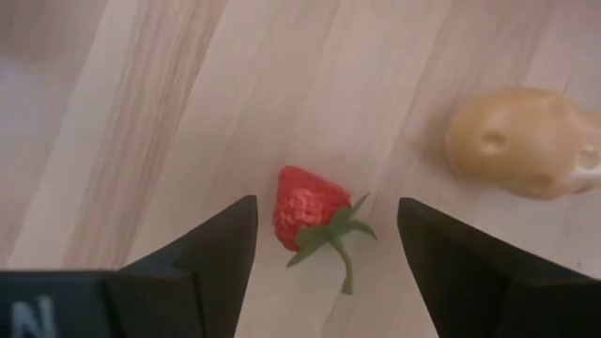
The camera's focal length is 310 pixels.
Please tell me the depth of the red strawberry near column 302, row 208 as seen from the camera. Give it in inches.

4.5 inches.

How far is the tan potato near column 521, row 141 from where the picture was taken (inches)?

4.3 inches.

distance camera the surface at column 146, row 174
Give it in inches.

5.2 inches.

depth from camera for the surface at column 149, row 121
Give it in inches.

5.2 inches.

